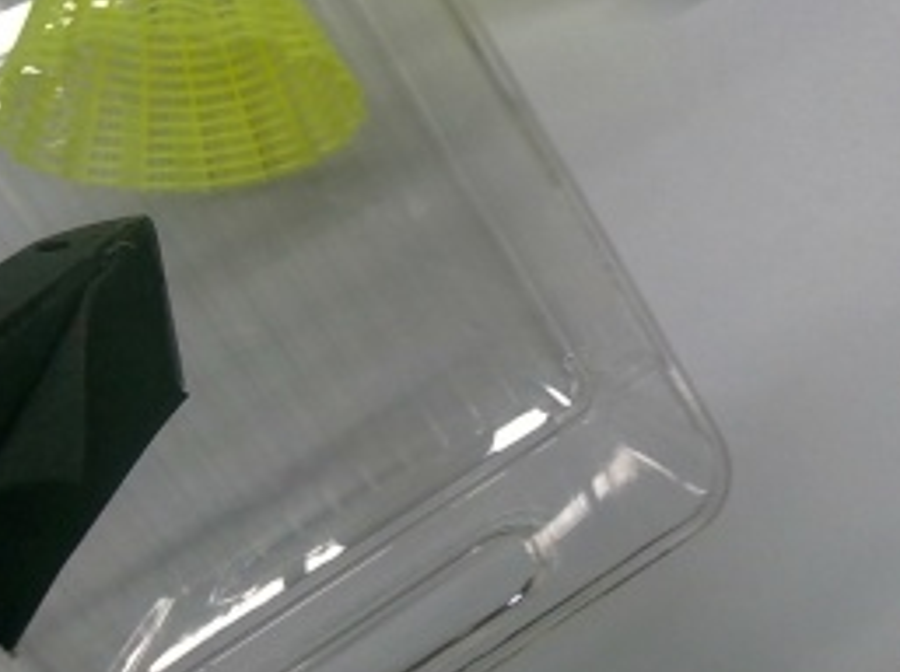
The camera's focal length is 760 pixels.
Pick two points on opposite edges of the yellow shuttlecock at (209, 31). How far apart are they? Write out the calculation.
Real size ≈ 4.9 cm
Opposite edges: (22, 31), (320, 31)
Apparent size = 320 − 22 = 298 px
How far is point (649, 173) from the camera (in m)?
0.195
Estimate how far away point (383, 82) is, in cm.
18.0
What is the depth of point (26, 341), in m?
0.064
